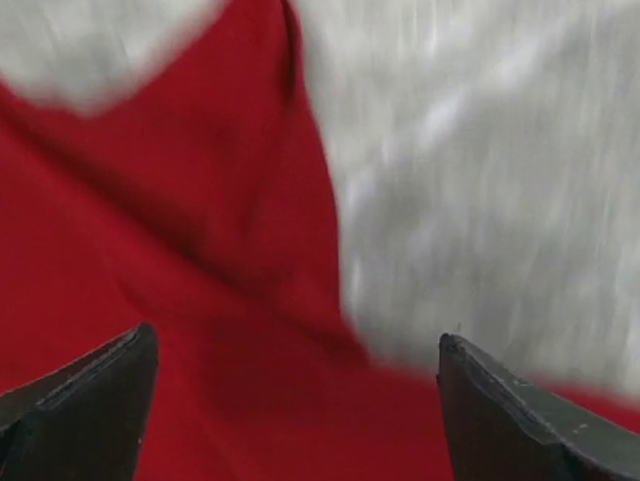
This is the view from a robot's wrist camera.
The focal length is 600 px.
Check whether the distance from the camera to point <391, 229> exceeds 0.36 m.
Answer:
no
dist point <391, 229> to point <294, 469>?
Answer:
0.102 m
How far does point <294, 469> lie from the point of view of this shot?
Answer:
0.233 m
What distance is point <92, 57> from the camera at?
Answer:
0.225 m
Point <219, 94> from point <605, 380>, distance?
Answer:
0.184 m
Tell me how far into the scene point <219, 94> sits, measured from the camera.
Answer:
0.218 m
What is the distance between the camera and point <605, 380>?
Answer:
0.232 m
